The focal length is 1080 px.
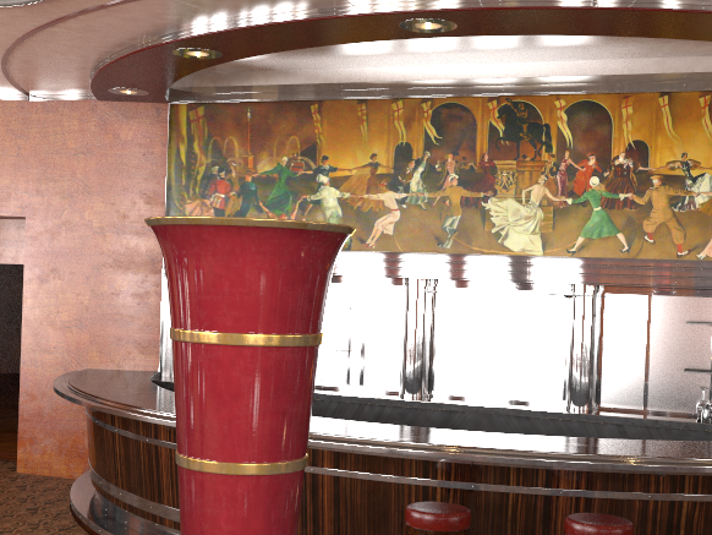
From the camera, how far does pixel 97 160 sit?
1007 cm

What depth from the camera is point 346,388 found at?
31.9 feet

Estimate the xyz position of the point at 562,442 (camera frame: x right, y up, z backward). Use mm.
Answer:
(1210, -1029, -6388)

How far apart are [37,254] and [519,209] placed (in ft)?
14.9

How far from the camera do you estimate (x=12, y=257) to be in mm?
10865

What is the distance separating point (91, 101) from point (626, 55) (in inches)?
190

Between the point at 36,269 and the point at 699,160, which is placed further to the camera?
the point at 36,269

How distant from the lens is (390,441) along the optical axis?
243 inches

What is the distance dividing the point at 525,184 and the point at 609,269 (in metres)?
0.99

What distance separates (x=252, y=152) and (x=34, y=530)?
3.85 metres

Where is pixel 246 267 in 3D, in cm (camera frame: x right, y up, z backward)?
(-19, 0, -185)

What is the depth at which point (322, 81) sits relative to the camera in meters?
9.61

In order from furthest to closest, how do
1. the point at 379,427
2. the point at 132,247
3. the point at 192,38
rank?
the point at 132,247, the point at 192,38, the point at 379,427

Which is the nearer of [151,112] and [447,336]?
[447,336]

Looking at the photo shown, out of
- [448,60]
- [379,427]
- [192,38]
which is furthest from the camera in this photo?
[448,60]

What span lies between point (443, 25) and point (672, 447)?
9.46 feet

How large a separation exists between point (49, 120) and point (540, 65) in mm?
4584

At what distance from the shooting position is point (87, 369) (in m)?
9.97

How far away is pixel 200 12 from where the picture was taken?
6.90m

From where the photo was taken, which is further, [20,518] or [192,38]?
[20,518]

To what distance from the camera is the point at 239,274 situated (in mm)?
1851

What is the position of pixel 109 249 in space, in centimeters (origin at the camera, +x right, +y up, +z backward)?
(-230, 17, -1005)

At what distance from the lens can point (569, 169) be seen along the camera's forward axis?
8.96m
